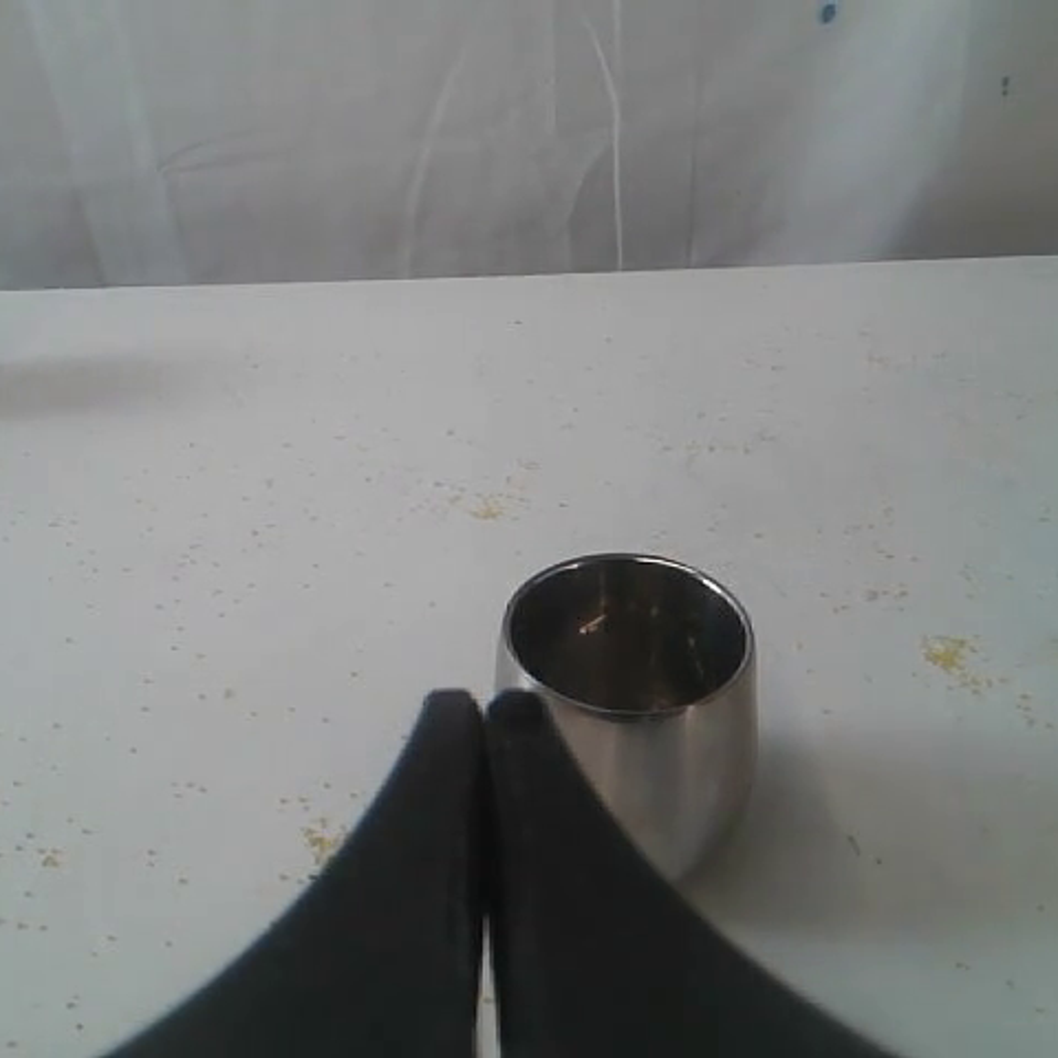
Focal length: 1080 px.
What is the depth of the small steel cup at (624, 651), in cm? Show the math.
True span ≈ 8.4 cm
Edge pixels: (552, 569), (749, 795)
Apparent span = √((749 − 552)² + (795 − 569)²) = 300 px
Distance = focal length × true span ÷ apparent span = 1080 × 8.4 ÷ 300 = 30.2 cm
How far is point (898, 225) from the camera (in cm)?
75.7
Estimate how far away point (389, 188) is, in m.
0.764
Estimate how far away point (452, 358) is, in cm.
61.6
